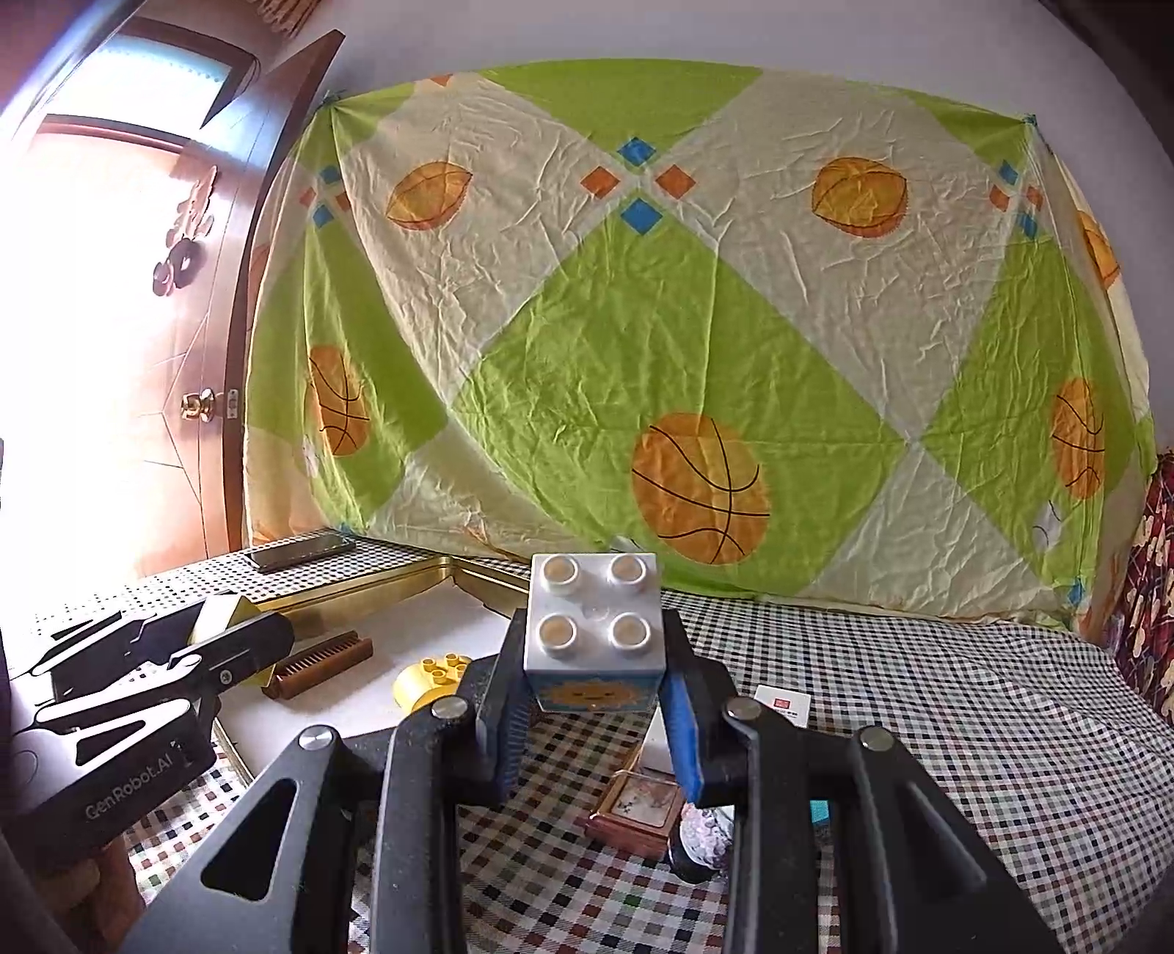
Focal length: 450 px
Q: Would you say the white brick or the tin is farther from the camera?
A: The tin.
Q: The white brick — how wide is it in reality, in mm?
A: I'd estimate 31mm.
Q: Find the depth of the comb. Report lengths in mm.
A: Approximately 266mm.
Q: distance from the comb at (322, 660) to the tin at (469, 573), in mm?
A: 187mm
